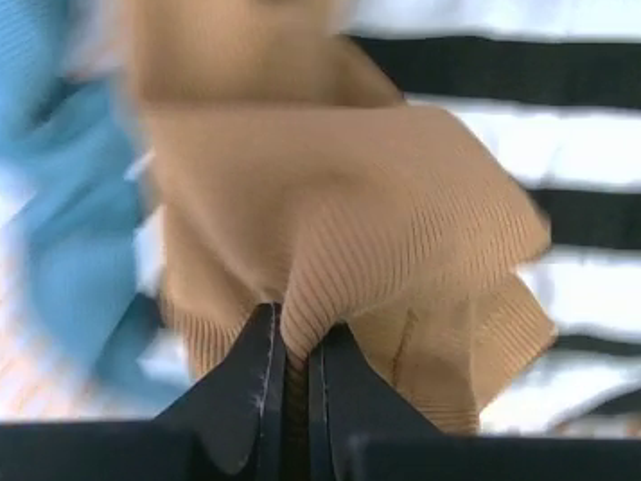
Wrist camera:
Prompt: If a crop mistakenly cut the part of the blue garment at (6, 81) out of the photo, which half was kept, left or right?
Response: right

Prompt: If the robot turned its wrist camera as little as possible so that the black-and-white striped garment at (598, 27) ended up dead centre, would it turn right or left?
Response: right

